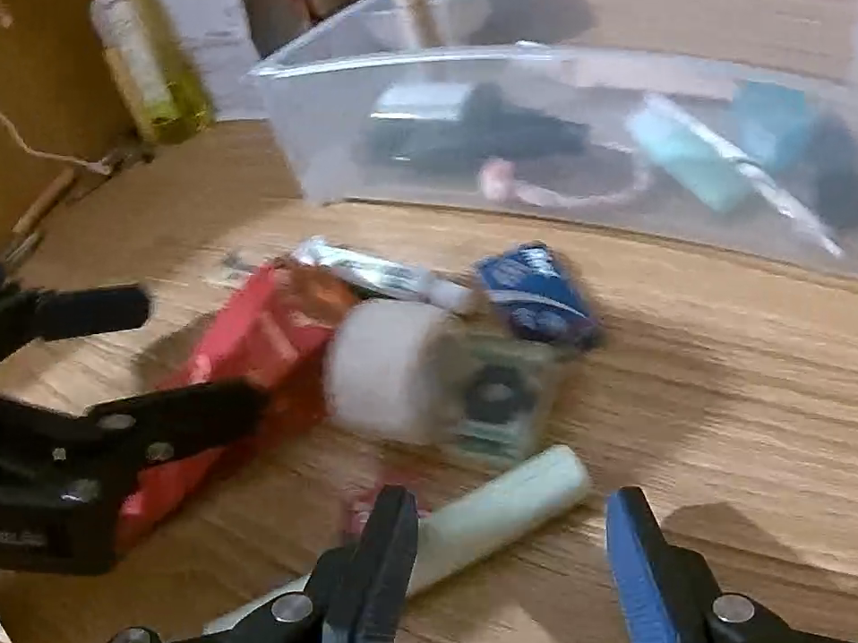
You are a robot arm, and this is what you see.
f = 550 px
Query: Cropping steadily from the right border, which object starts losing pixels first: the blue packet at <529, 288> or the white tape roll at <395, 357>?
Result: the blue packet
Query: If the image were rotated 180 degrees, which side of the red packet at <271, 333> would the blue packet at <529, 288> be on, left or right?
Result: left
